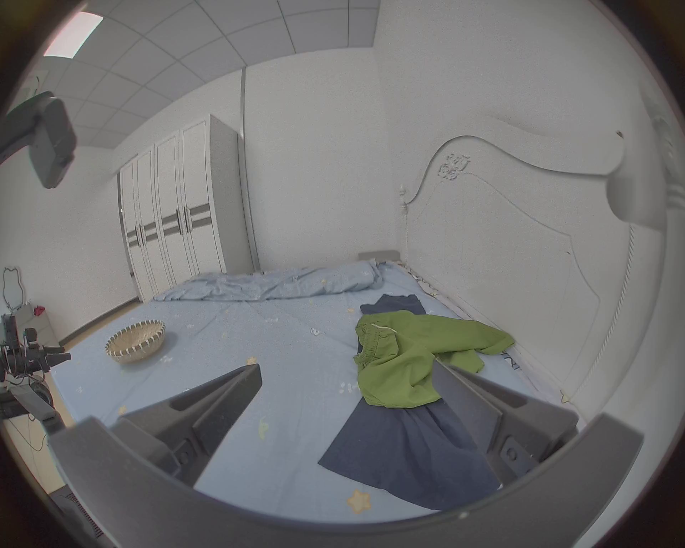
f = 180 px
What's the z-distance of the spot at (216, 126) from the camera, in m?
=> Depth: 1.209 meters.
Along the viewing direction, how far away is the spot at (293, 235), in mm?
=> It's about 1910 millimeters away.
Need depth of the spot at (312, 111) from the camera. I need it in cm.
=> Roughly 152.2 centimeters from the viewpoint.
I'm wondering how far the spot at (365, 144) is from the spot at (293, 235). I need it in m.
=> Looks like 1.206 meters.
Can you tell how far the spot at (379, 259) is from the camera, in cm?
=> Maybe 156.3 centimeters.
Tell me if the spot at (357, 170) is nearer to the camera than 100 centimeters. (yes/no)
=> No.
